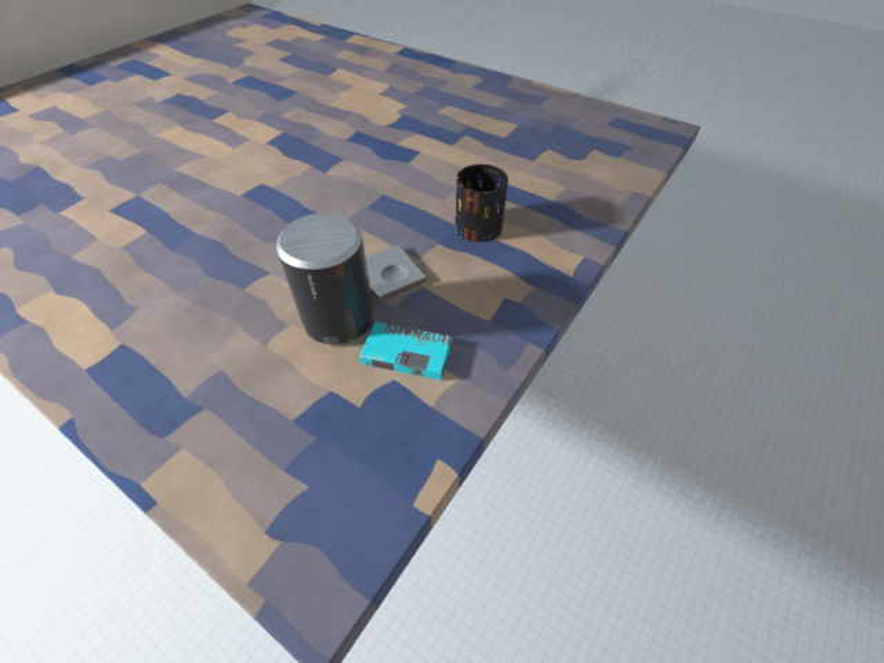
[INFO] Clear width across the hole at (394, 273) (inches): 1
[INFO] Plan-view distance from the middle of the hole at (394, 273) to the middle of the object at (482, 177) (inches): 5
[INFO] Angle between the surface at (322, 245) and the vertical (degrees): 90
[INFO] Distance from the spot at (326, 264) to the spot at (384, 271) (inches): 6
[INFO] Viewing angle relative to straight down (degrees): 40
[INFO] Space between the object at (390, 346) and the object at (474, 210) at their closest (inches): 6
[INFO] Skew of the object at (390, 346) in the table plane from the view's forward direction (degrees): 76
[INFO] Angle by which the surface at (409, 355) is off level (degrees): 0
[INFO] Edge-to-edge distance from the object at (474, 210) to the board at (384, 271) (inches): 3
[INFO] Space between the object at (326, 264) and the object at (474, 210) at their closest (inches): 6
